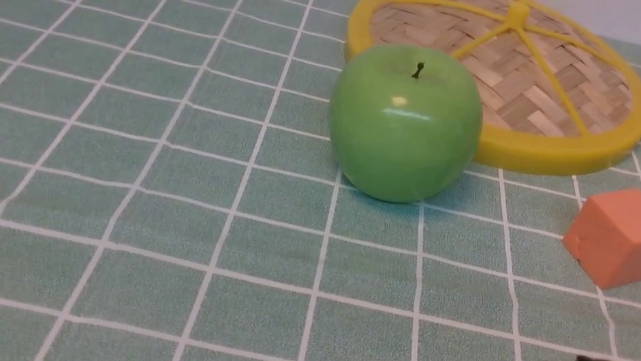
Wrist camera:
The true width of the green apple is 7.3 cm.
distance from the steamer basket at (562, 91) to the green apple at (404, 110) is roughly 16.5 cm
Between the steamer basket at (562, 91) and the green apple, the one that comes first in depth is the green apple.
